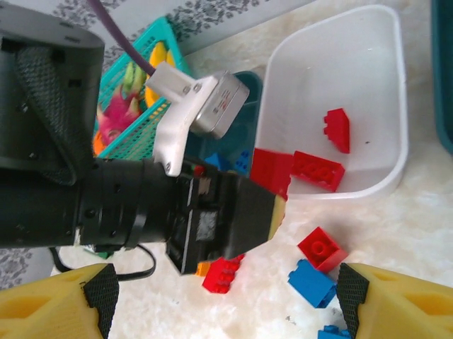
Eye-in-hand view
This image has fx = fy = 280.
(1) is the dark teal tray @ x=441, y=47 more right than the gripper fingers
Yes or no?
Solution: yes
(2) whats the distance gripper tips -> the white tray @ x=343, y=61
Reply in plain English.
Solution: The separation between the fingertips and the white tray @ x=343, y=61 measures 15 inches.
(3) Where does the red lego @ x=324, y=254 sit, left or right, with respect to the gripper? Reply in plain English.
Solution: To line up with the red lego @ x=324, y=254, the gripper must shift right.
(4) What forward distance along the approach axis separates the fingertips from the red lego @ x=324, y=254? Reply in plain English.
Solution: Counting only the direction the gripper points, the red lego @ x=324, y=254 is ahead of the jaw tips by 6 inches.
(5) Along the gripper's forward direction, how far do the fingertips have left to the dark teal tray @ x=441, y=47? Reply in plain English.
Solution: Projected onto the approach axis, the distance from the fingertips to the dark teal tray @ x=441, y=47 comes to 9 inches.
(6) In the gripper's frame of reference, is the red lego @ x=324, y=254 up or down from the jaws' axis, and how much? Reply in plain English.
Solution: The up/down offset of the red lego @ x=324, y=254 from the tool axis, in gripper coordinates, is 5 inches down.
